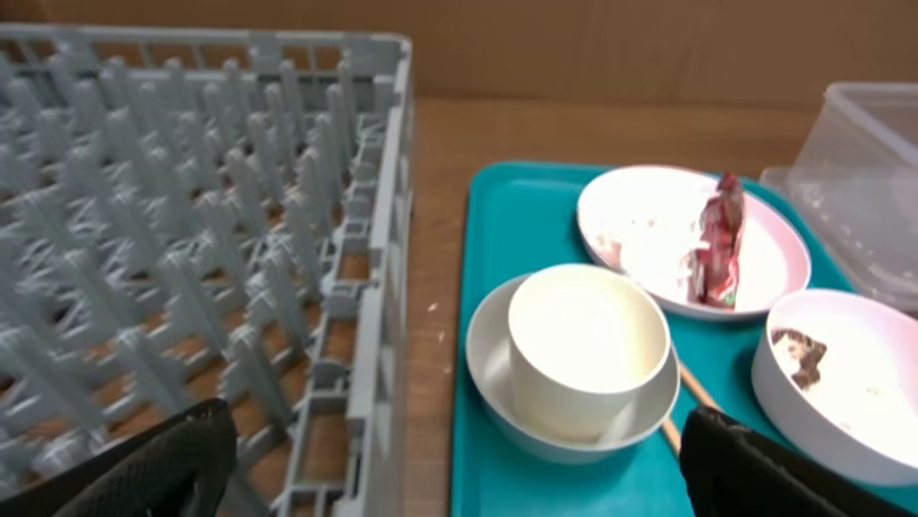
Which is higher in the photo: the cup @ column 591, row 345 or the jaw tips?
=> In the photo, the cup @ column 591, row 345 appears higher than the jaw tips.
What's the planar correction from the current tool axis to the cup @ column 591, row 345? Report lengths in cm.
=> Shift 6.3cm to the right and 6.1cm down.
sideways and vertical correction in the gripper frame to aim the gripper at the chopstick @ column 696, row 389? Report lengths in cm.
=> Shift 15.2cm to the right and 13.2cm down.
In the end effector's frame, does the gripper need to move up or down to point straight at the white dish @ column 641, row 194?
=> You'd move down.
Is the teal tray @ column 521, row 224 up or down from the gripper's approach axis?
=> Go down.
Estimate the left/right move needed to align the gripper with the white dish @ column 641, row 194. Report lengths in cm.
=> Probably 17.3cm to the right.
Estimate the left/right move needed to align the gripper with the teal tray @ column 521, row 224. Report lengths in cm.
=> Probably 5.5cm to the right.
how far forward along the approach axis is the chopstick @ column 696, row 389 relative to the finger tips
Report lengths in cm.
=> Approx. 15.9cm.
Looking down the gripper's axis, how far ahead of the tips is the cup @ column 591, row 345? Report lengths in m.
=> About 0.110m, forward only.
